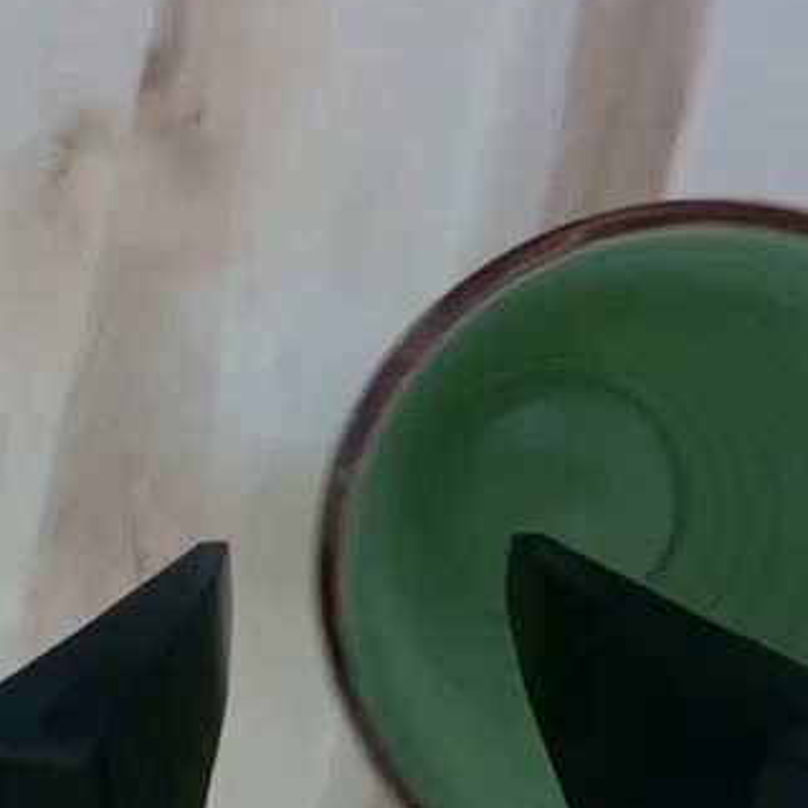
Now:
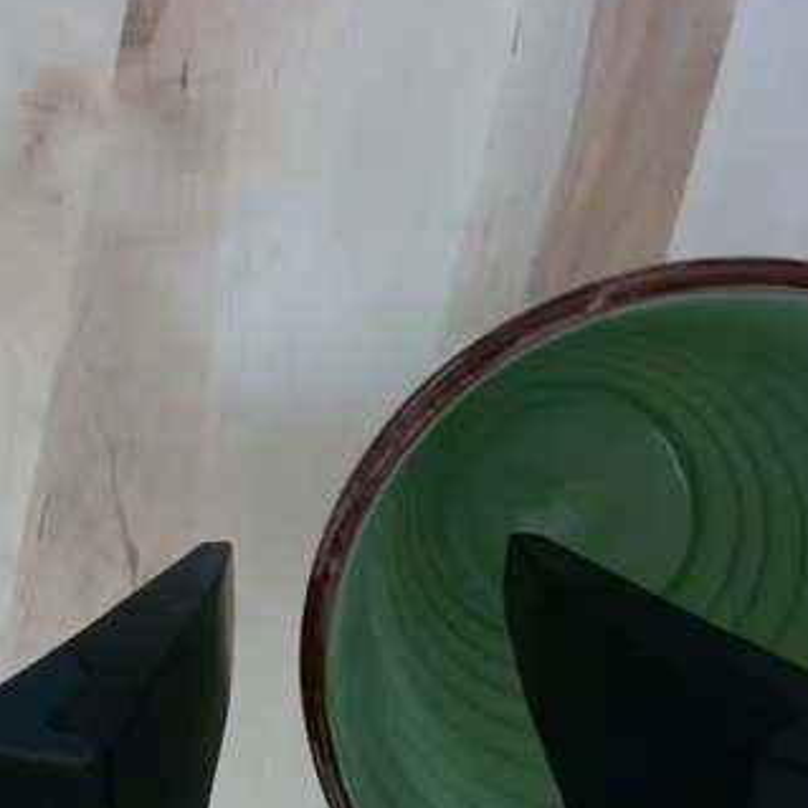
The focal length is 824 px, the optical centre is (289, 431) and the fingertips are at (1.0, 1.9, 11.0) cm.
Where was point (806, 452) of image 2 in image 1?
[770, 431]
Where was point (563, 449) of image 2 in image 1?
[551, 445]
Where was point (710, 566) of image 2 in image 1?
[690, 558]
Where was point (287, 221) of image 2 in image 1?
[291, 246]
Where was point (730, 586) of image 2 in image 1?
[707, 577]
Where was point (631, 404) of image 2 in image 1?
[614, 391]
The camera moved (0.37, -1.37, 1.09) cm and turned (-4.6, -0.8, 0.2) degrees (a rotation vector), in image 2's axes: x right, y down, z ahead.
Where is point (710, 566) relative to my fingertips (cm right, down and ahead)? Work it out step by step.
In image 1: (690, 558)
Lens distortion: small
Corrected for the turn = (690, 558) rotated by (4.6, 0.8, -0.2) degrees = (701, 490)
Shift in y = 490 - 566 = -76 px
Pixels from centre = 490 - 431 = 59 px
Depth = (focal length * move down - pixels from centre * move ahead) / shift = (824 * (-1.37) - 59 * 1.09) / (-76) = (-1128.88 - 64.31) / (-76) = -1193.19 / (-76) = 15.7 cm
Right of the camera = (x - centre x) * depth / focal length = (710 - 289) * 15.7 / 824 = 8.0 cm
Down from the camera = (y - centre y) * depth / focal length = (566 - 431) * 15.7 / 824 = 2.6 cm
From the fingertips = (right, down, depth) - fingertips = (8.0, 2.6, 15.7) - (1.0, 1.9, 11.0) = (7.0, 0.7, 4.7) cm
Is that point where the fingertips would close? no
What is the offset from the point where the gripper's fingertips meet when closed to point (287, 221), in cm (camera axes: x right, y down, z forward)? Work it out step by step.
In image 1: (291, 246)
Lens distortion: small
Corrected for the turn = (291, 246) rotated by (4.6, 0.8, -0.2) degrees = (302, 175)
Shift in y = 175 - 221 = -46 px
Pixels from centre = 175 - 431 = -256 px
Depth = (focal length * move down - pixels from centre * move ahead) / shift = (824 * (-1.37) - (-256) * 1.09) / (-46) = (-1128.88 - (-279.04)) / (-46) = -849.84 / (-46) = 18.5 cm
Right of the camera = (x - centre x) * depth / focal length = (287 - 289) * 18.5 / 824 = 0.0 cm
Down from the camera = (y - centre y) * depth / focal length = (221 - 431) * 18.5 / 824 = -4.7 cm
From the fingertips = (right, down, depth) - fingertips = (0.0, -4.7, 18.5) - (1.0, 1.9, 11.0) = (-1.0, -6.6, 7.5) cm
Is that point where the fingertips would close? no
